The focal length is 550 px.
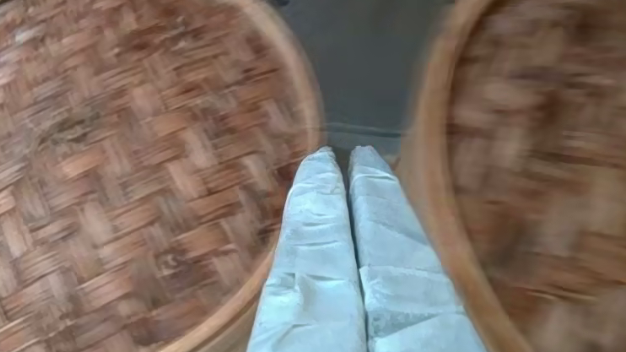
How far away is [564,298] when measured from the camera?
0.18 meters

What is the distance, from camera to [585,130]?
199mm

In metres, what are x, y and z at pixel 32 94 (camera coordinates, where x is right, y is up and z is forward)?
(-0.162, 0.047, 0.308)

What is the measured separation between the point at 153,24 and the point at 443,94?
19.1 centimetres

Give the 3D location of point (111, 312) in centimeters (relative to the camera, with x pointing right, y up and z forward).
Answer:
(-9.7, -6.6, 25.7)

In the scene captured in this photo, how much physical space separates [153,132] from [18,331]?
0.12 meters

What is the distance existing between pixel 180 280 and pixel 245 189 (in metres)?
0.06

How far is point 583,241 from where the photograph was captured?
184 mm

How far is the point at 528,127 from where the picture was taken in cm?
20.1

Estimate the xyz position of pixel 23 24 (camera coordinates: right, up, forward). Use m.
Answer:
(-0.178, 0.093, 0.327)

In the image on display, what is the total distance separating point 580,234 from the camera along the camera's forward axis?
0.18 m

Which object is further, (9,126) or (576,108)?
(9,126)

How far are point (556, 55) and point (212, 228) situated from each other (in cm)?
17.1

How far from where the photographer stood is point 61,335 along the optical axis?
0.837 ft

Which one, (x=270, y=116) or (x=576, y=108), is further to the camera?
(x=270, y=116)

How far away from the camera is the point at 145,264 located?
264mm

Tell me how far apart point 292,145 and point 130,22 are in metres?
0.13

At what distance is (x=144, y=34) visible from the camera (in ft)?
1.04

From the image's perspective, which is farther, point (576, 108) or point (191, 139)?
point (191, 139)

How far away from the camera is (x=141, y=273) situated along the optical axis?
0.26 meters

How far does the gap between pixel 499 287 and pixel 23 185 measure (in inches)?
9.61
